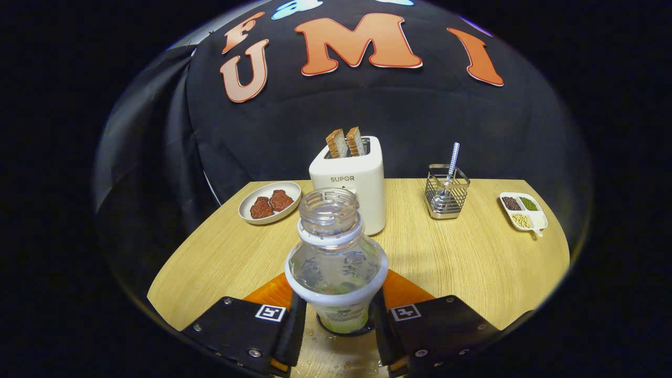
3D dist the uncapped bottle @ [336, 263] to point [420, 262]	0.23 m
distance from the table @ [472, 263] to point [290, 121]	0.66 m
the toaster @ [349, 181] range from camera	0.25 m
the uncapped bottle @ [336, 263] observed depth	0.08 m
